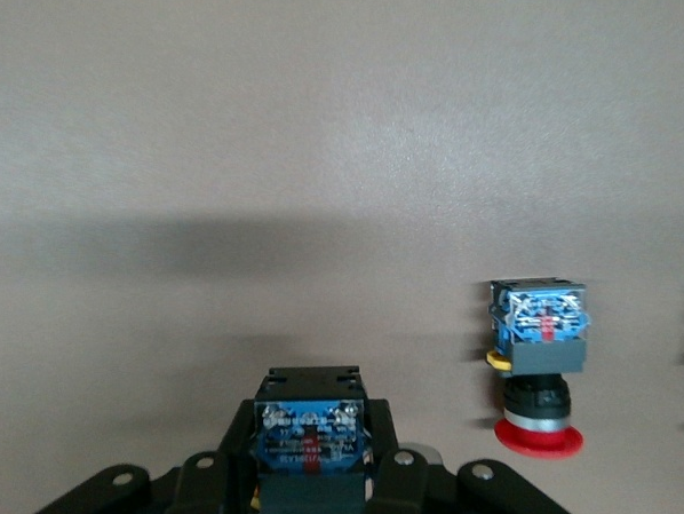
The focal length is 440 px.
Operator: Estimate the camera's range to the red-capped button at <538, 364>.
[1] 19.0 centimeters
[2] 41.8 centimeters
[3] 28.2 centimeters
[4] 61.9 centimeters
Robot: [1]
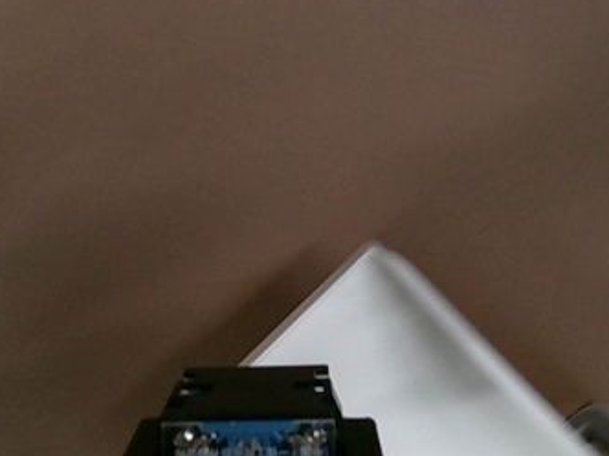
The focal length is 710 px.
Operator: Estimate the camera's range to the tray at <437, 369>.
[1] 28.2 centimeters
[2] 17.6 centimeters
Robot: [1]
